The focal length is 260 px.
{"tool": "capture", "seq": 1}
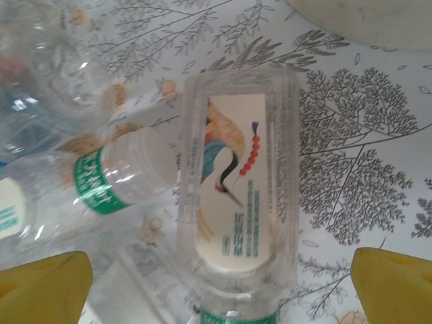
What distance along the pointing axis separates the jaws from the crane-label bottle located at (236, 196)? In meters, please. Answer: 0.026 meters.
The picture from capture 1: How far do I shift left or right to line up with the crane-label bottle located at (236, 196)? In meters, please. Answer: Right by 0.007 meters.
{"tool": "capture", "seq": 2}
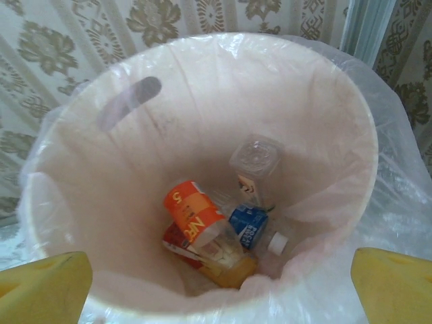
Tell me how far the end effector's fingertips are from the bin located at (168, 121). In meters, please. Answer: 0.276 meters.
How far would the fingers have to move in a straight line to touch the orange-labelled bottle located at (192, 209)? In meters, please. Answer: 0.264 meters.
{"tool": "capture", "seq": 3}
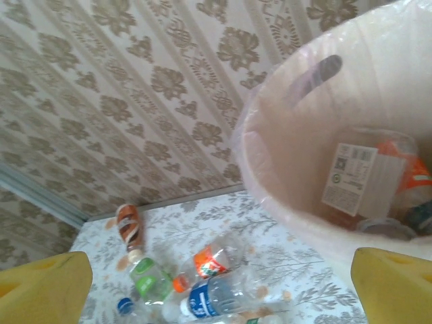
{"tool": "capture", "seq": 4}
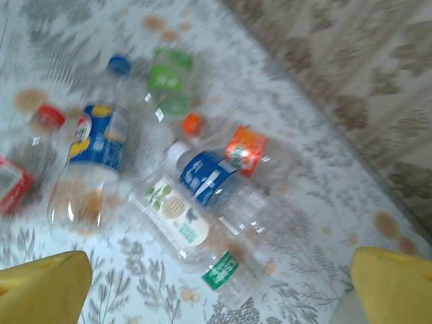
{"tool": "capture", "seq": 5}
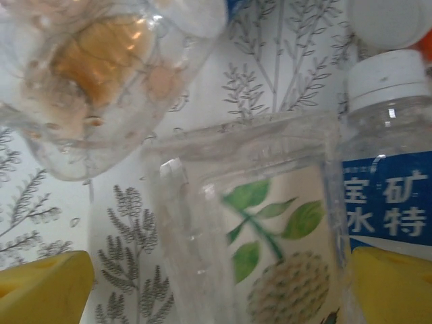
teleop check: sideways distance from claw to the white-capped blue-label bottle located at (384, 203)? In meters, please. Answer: Right by 0.057 meters.
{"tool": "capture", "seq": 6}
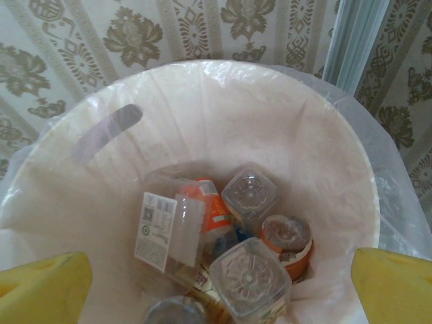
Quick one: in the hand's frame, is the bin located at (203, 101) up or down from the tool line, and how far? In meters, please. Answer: Up by 0.008 meters.
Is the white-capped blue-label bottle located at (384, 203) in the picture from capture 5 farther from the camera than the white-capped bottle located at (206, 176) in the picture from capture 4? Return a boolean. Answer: False
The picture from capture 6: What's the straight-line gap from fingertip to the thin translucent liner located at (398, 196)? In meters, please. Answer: 0.124 meters.
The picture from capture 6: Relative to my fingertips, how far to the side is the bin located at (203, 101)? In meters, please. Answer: Left by 0.015 meters.
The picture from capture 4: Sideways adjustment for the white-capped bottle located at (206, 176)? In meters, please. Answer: Left by 0.013 meters.
